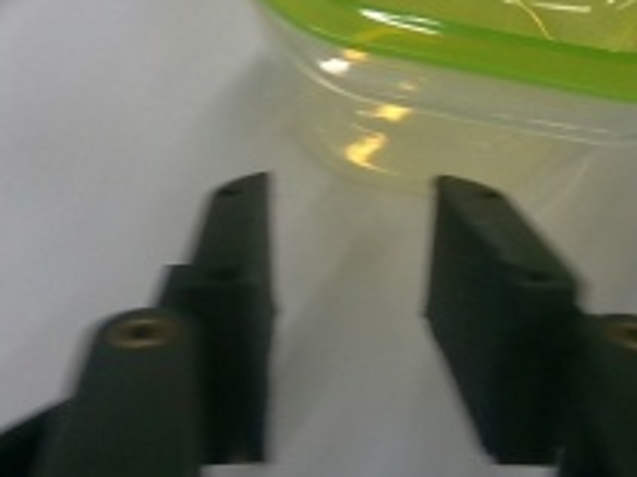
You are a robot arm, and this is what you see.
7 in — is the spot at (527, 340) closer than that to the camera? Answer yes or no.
yes
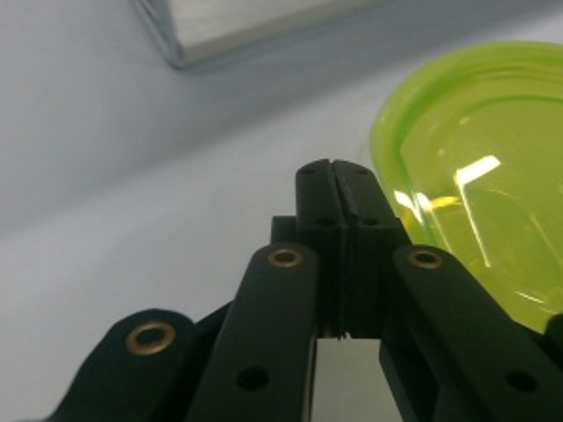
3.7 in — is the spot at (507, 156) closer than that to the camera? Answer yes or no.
no
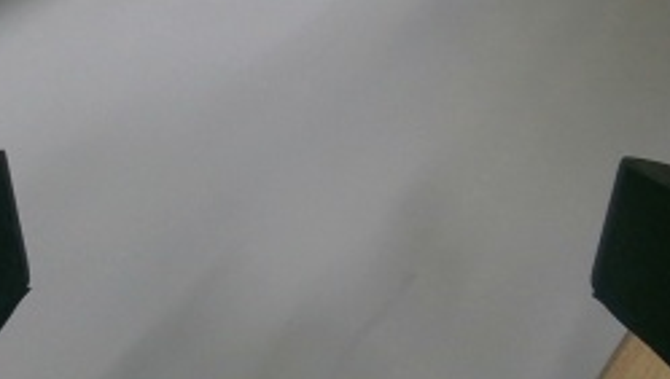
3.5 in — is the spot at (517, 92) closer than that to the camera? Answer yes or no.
no
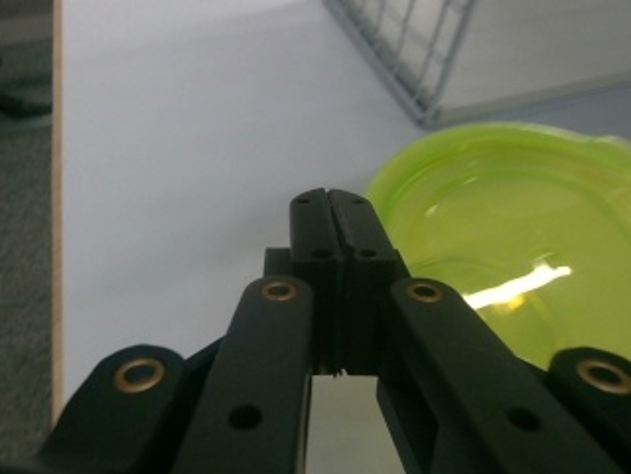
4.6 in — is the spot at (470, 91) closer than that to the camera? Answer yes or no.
no
